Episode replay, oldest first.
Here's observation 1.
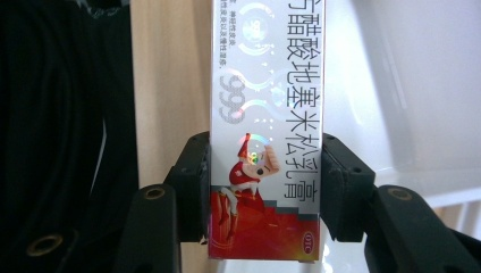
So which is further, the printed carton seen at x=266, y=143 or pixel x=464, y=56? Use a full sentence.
Between the printed carton seen at x=266, y=143 and pixel x=464, y=56, the object deeper in the scene is pixel x=464, y=56.
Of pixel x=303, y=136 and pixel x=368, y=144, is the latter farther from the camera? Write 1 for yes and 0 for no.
1
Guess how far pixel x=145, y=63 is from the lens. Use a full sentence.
In this image, the depth of pixel x=145, y=63 is roughly 10.3 inches.
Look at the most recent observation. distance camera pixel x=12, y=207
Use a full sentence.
The picture puts pixel x=12, y=207 at a depth of 10.0 inches.
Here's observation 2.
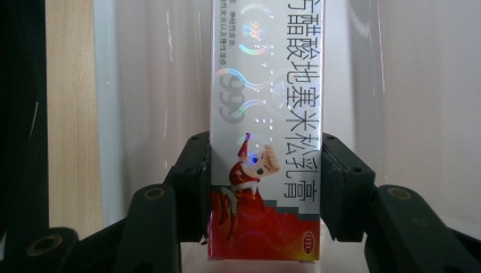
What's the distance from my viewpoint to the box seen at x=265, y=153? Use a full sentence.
The box seen at x=265, y=153 lies at roughly 3.5 inches from the camera.
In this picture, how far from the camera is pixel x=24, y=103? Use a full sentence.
Pixel x=24, y=103 lies at roughly 10.7 inches from the camera.
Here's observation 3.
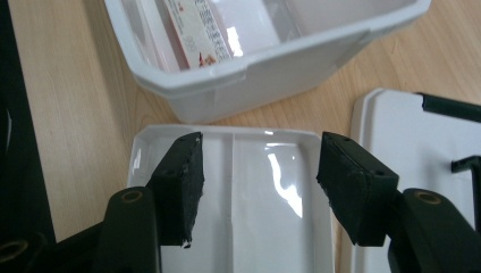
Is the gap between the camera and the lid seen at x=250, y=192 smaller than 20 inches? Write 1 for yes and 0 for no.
1
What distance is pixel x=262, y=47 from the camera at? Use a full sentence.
From where the picture was taken, pixel x=262, y=47 is about 10.6 inches away.
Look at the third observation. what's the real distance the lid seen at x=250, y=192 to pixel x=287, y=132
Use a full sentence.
A straight line from the lid seen at x=250, y=192 to pixel x=287, y=132 would be 2.7 inches long.
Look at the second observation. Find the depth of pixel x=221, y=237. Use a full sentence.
Pixel x=221, y=237 appears at a camera distance of 3.5 inches.
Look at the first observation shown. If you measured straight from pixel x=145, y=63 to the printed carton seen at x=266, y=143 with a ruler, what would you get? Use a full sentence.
Between pixel x=145, y=63 and the printed carton seen at x=266, y=143, the distance is 8.6 inches.
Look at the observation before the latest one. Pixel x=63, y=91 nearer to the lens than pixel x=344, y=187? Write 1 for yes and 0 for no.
0
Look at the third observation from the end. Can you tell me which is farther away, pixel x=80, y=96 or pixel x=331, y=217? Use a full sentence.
Given pixel x=80, y=96 and pixel x=331, y=217, the farther one from the lens is pixel x=80, y=96.
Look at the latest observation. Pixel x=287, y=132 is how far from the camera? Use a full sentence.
Measured from the camera, pixel x=287, y=132 is 9.6 inches away.
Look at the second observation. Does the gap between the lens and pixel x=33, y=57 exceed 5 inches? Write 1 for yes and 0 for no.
1
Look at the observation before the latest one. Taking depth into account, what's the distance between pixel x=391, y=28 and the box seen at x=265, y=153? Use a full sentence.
The estimated distance from the box seen at x=265, y=153 to pixel x=391, y=28 is 7.6 inches.
